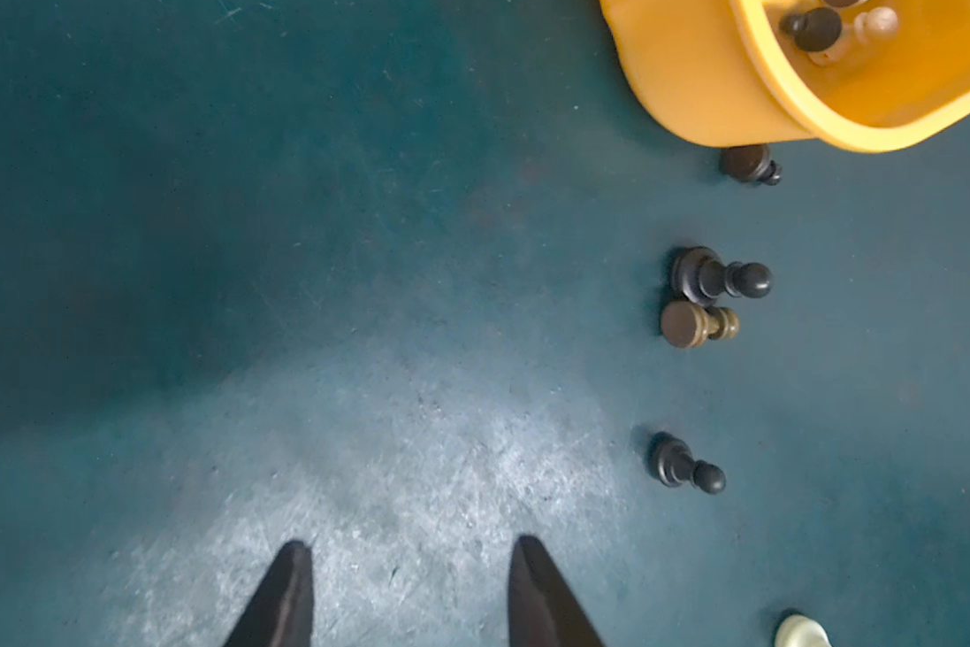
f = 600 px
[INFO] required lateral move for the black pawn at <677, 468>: right
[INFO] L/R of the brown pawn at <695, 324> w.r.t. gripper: right
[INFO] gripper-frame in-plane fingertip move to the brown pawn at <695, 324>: right: 9.6 centimetres and down: 2.3 centimetres
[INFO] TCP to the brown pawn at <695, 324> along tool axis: 10.6 centimetres
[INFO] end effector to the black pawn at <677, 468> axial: 8.7 centimetres
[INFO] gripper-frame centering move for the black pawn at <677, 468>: right: 9.2 centimetres and down: 6.6 centimetres
